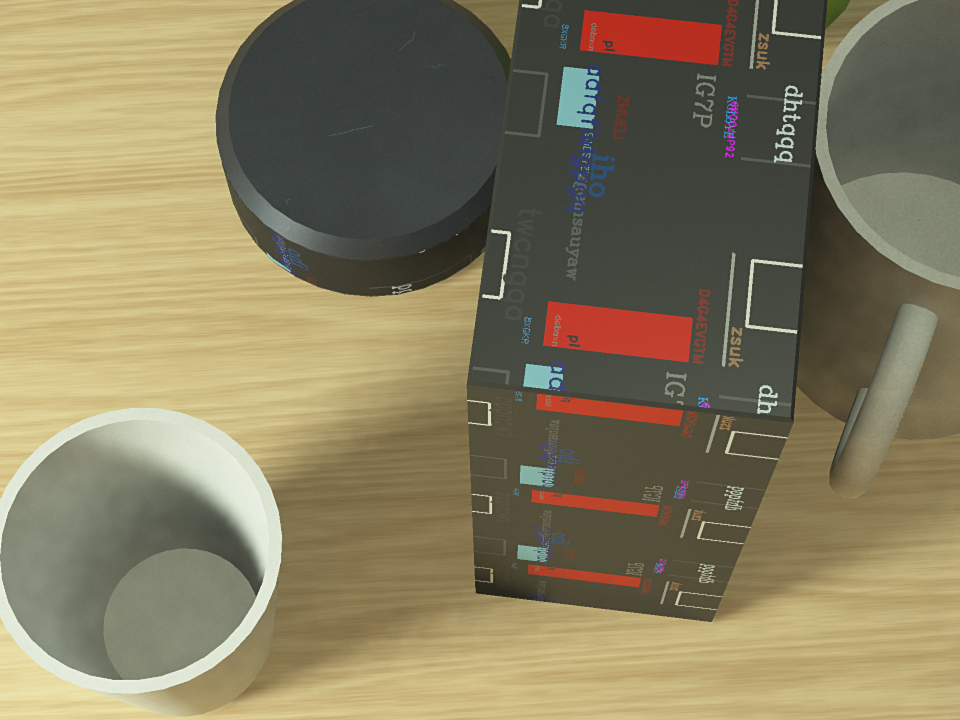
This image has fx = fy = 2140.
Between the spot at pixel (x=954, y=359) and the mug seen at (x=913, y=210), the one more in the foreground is the spot at pixel (x=954, y=359).
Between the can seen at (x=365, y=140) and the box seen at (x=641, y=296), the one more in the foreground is the box.
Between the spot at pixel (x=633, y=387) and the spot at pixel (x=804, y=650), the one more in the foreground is the spot at pixel (x=633, y=387).
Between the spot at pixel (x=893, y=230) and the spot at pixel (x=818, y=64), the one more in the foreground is the spot at pixel (x=818, y=64).
